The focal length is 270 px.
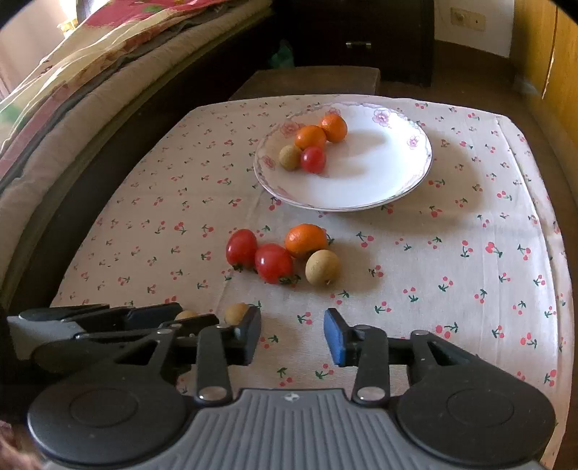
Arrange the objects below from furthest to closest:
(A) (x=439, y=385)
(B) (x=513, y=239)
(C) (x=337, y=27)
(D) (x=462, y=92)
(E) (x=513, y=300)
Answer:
(D) (x=462, y=92)
(C) (x=337, y=27)
(B) (x=513, y=239)
(E) (x=513, y=300)
(A) (x=439, y=385)

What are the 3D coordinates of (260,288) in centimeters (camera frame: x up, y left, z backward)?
(-3.3, 2.7, -23.0)

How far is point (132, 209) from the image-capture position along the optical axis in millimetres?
324

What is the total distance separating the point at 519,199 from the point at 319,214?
0.228 meters

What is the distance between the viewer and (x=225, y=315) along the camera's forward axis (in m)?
0.216

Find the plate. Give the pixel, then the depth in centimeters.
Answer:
(379, 188), 25.2 centimeters

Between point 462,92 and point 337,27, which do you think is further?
point 462,92

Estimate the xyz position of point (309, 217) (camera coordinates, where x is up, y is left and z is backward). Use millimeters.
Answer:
(32, -18, -260)

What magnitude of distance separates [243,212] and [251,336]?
0.192 meters

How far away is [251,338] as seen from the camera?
105 mm

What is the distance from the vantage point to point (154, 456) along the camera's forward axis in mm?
33

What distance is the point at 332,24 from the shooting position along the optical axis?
2.319 feet

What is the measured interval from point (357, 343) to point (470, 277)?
0.161 m

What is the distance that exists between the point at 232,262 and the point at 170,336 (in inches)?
5.89

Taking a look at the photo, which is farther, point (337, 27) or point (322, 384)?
point (337, 27)

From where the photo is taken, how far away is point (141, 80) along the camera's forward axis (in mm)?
369

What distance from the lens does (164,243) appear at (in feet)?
0.918

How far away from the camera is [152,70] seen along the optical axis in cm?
38.2
